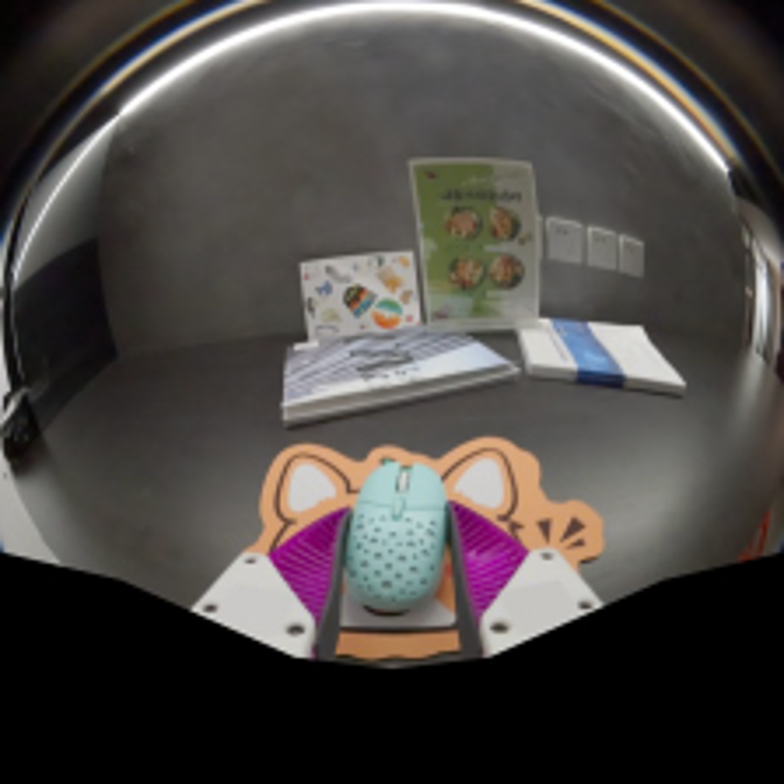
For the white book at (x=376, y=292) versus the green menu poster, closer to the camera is the green menu poster.
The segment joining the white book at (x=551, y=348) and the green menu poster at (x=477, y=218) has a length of 9 inches.
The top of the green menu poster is 12 inches above the work surface.
